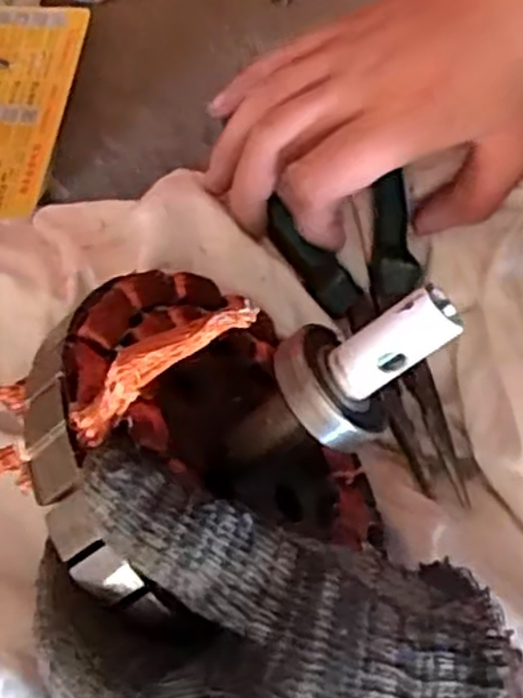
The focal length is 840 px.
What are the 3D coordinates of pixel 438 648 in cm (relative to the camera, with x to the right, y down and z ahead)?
(4.3, 7.3, 22.4)

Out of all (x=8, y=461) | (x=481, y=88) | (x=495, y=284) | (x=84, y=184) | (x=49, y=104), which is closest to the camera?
(x=8, y=461)

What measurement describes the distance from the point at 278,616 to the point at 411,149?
6.79 inches

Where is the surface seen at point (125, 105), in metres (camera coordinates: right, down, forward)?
(-0.139, -0.249, 0.823)

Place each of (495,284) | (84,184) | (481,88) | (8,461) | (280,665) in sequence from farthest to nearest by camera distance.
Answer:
(84,184) → (495,284) → (481,88) → (8,461) → (280,665)

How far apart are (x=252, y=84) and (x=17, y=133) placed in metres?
0.355

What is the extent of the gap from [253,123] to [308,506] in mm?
148

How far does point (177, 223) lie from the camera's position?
33.1cm

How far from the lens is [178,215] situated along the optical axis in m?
0.333

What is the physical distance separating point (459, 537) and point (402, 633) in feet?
0.344

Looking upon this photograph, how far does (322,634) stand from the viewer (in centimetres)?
21.3

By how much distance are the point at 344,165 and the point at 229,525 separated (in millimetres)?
146

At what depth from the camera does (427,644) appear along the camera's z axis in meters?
0.223

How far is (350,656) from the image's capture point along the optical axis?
21.3 centimetres

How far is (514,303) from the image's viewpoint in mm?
334

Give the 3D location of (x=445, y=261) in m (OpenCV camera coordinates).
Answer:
(0.076, -0.037, 0.353)

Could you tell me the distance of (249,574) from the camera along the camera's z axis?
0.216 metres

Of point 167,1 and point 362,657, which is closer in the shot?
point 362,657

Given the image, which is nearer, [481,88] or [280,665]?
[280,665]

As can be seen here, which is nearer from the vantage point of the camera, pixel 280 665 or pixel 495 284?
pixel 280 665

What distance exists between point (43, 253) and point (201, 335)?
0.153 m

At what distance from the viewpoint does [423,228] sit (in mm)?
357

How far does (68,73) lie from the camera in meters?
0.651
